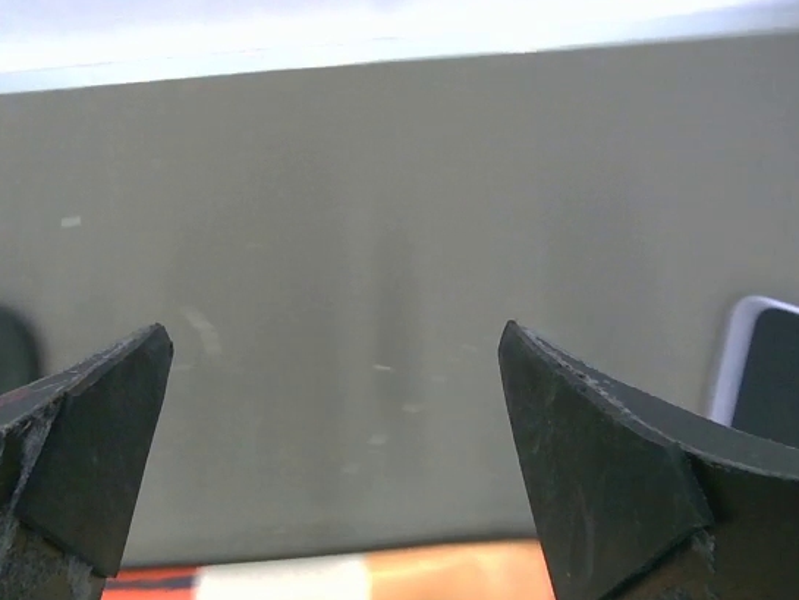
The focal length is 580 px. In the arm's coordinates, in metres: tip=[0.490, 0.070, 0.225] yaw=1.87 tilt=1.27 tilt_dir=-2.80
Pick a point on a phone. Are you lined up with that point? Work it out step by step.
Phone: pixel (764, 395)
Where the gripper would land, going straight down: (388, 429)
Error right in the image ≈ 0.208 m
Error up in the image ≈ 0.013 m
Image right, in the arm's axes = (cos(yaw), sin(yaw)) = (cos(1.87), sin(1.87)) = (-0.295, 0.956)
Image up, in the arm's axes = (-sin(yaw), cos(yaw)) = (-0.956, -0.295)
Move = error right × image right + error up × image up = 0.208 × (-0.295, 0.956) + 0.013 × (-0.956, -0.295) = (-0.074, 0.195) m
New position = tip + move = (0.490, 0.070) + (-0.074, 0.195) = (0.416, 0.265) m
Distance to move = √((-0.074)² + 0.195²) = 0.209 m
Lined up (within 0.02 m)? 0.209 ≥ 0.02, so no
